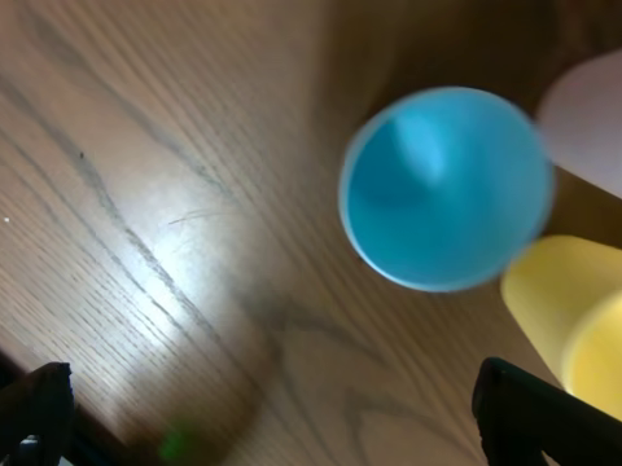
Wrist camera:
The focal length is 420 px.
Question: If I tell you to grab whichever is farther left in the image, which do you take, the blue cup located at (447, 180) or the pink cup located at (608, 105)?
Answer: The blue cup

Question: Horizontally speaking, is the blue cup located at (447, 180) between the pink cup located at (608, 105) and the right edge of the image?
Answer: No

Question: If the picture were flipped upside down, would the pink cup located at (608, 105) be above the blue cup located at (447, 180)?
Answer: No

